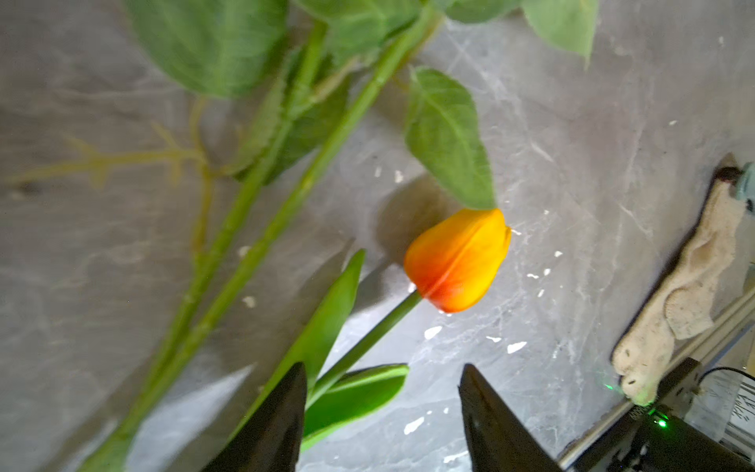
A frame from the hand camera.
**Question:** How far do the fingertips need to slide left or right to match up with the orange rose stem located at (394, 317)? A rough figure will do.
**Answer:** right by 7 millimetres

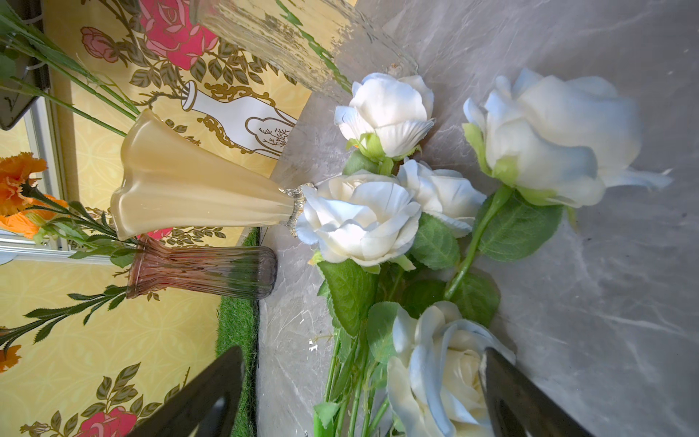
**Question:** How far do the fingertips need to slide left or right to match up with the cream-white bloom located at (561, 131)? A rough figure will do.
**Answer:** right by 90 millimetres

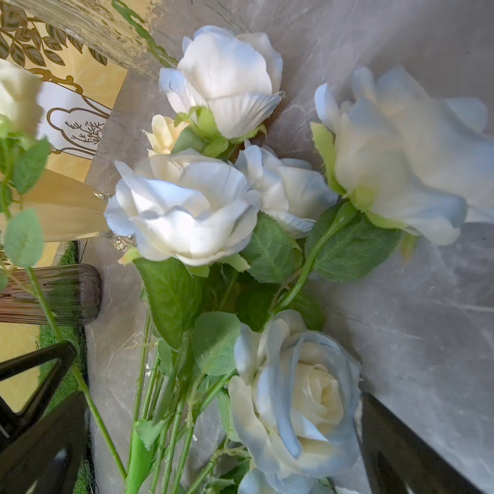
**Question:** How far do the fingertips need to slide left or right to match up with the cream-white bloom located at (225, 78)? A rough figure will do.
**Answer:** right by 4 millimetres

